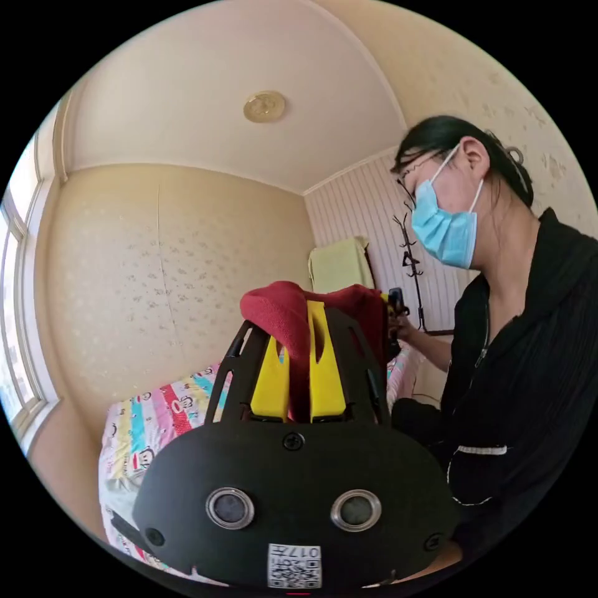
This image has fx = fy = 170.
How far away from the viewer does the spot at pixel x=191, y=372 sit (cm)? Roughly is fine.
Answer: It's 157 centimeters away.
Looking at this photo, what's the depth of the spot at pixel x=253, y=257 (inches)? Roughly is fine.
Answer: Somewhere near 89 inches.
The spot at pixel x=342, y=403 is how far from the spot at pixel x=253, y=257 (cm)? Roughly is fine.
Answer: The distance is about 239 centimeters.
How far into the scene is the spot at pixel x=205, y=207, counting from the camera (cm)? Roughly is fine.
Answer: Roughly 182 centimeters from the viewpoint.
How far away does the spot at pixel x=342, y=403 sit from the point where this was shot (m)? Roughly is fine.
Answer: The depth is 0.06 meters.
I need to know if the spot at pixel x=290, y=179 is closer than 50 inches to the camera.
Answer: no
